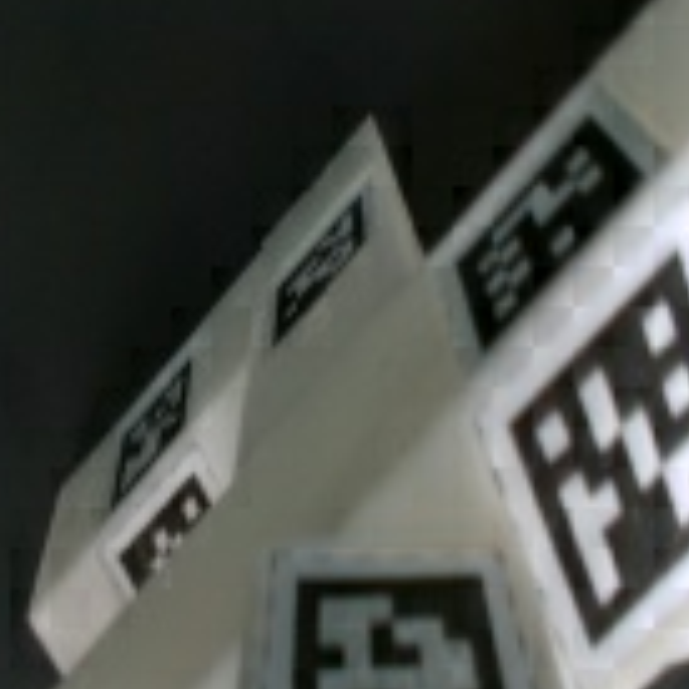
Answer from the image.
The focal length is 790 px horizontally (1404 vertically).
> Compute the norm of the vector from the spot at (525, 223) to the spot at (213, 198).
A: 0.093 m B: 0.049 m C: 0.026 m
A
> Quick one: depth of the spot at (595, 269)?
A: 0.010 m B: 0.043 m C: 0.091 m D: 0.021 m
C
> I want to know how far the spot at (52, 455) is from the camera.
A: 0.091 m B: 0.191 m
B
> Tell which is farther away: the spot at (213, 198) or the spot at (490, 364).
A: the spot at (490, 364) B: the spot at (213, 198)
B
